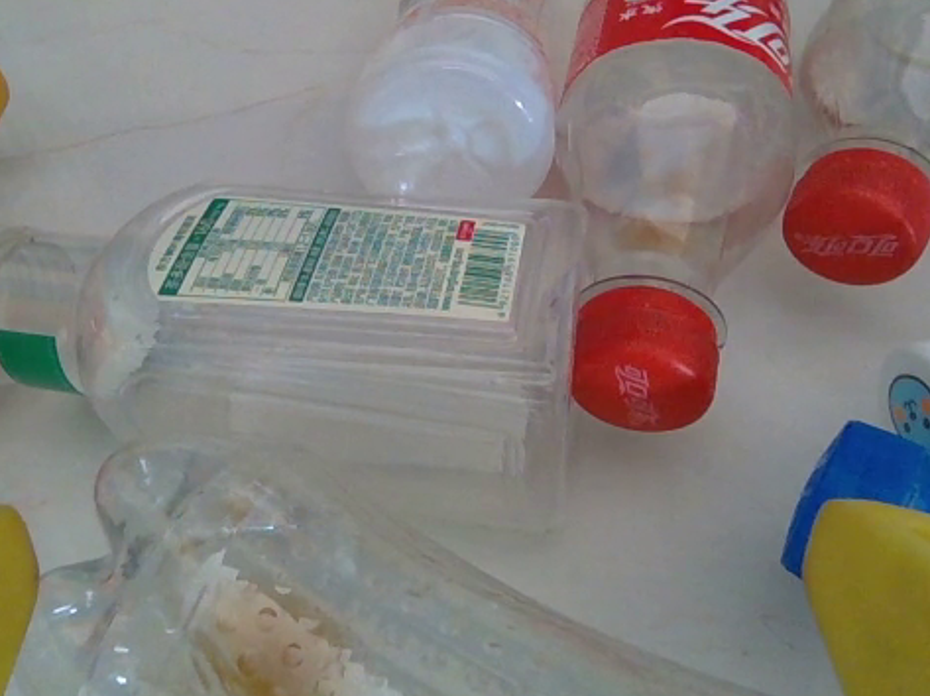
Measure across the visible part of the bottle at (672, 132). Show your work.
Physical size ≈ 5.5 cm
Edges: (560, 138), (792, 127)
Size in pixels = √((792 - 560)² + (138 - 127)²) = 232 px
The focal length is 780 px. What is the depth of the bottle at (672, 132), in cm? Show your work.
Depth = focal length × physical size / size in pixels = 780 × 5.5 / 232 = 18.5 cm
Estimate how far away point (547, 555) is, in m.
0.163
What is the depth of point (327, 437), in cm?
16.0
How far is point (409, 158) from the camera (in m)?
0.197
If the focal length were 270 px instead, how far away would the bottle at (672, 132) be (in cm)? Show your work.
Depth = focal length × physical size / size in pixels = 270 × 5.5 / 232 = 6.4 cm
